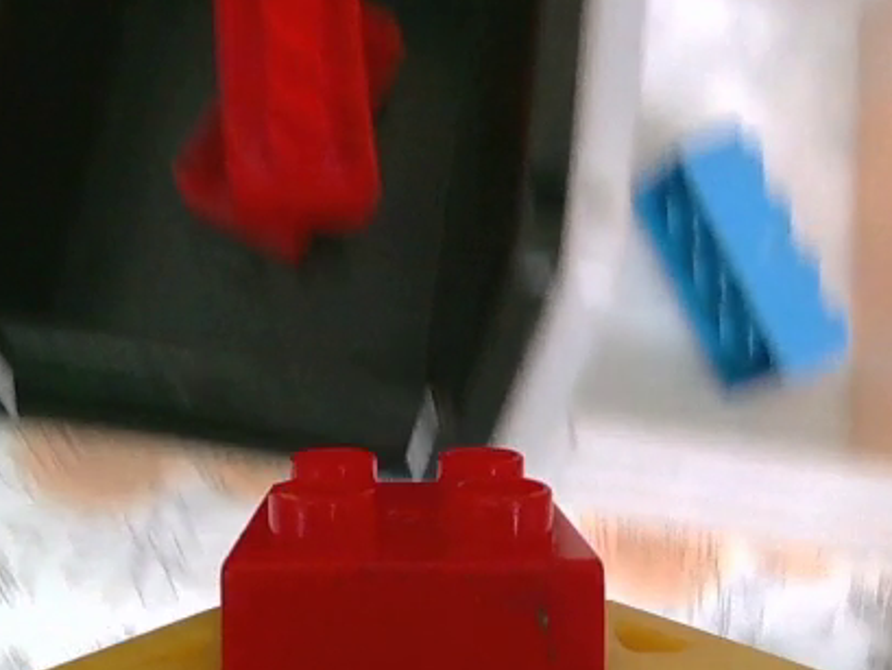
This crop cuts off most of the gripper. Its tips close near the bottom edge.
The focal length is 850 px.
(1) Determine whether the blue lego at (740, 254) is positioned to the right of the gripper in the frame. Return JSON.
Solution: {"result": true}
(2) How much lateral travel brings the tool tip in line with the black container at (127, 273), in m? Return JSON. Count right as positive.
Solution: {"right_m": -0.072}
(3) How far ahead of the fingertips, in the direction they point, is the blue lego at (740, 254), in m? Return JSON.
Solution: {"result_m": 0.127}
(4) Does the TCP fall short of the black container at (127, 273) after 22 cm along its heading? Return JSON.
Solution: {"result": false}
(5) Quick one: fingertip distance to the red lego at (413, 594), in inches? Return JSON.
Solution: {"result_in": 1.1}
